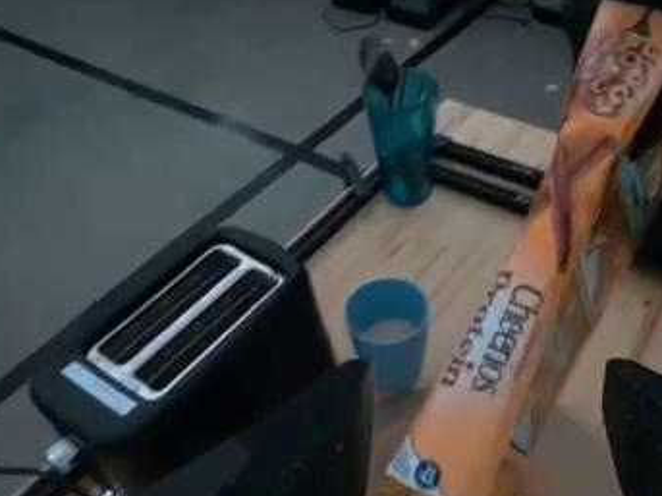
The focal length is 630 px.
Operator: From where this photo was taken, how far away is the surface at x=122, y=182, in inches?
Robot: 97.5 inches.
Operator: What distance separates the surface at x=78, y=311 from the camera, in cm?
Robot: 200.9 centimetres.
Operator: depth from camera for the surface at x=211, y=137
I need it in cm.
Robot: 262.1 centimetres.
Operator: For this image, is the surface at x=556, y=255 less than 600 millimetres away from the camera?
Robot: Yes.
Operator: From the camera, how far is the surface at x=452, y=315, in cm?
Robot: 68.8 centimetres.
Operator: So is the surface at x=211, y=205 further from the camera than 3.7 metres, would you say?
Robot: No.
